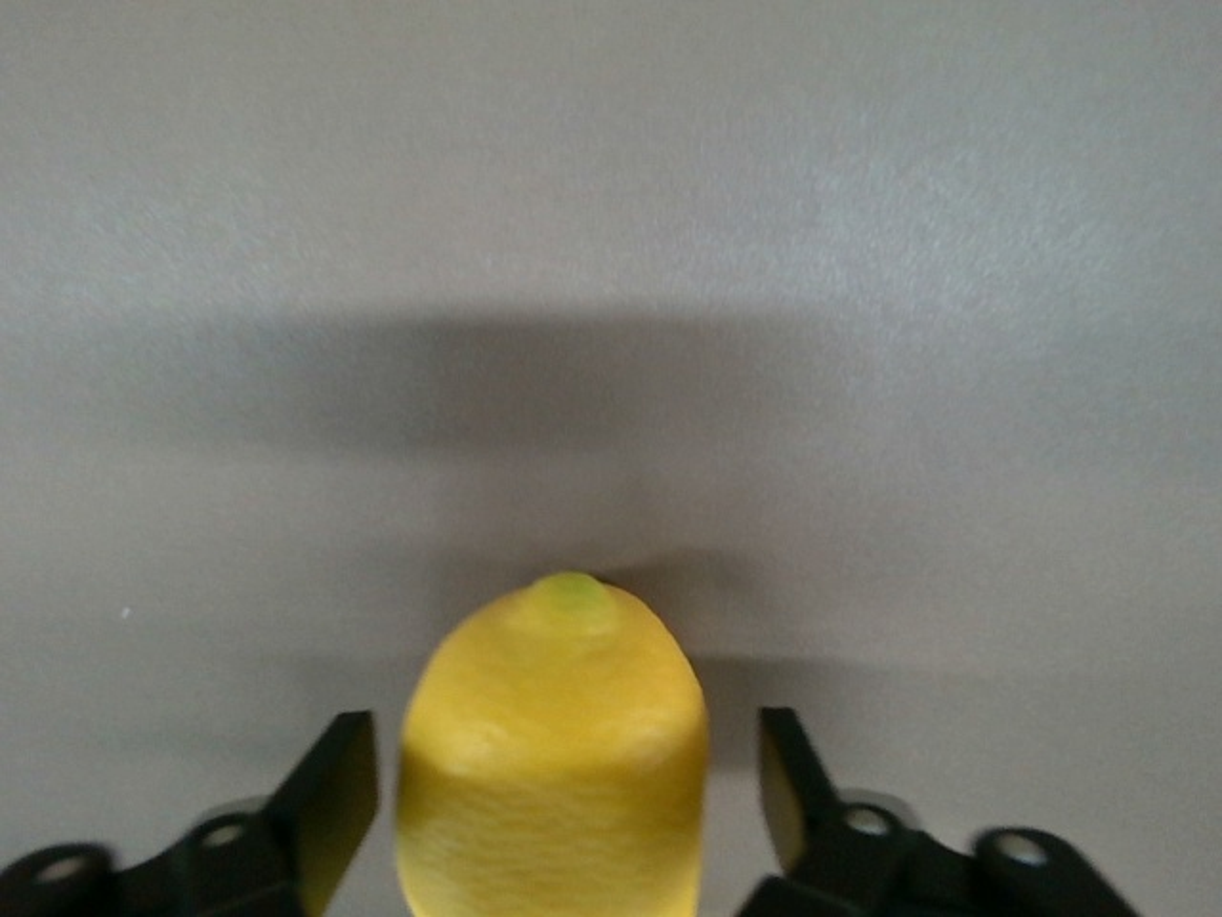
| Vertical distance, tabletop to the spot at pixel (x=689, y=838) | 3.9 centimetres |
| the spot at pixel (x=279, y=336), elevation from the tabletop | 0.0 centimetres |
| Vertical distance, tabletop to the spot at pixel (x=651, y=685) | 3.3 centimetres |
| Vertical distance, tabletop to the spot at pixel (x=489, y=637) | 3.0 centimetres |
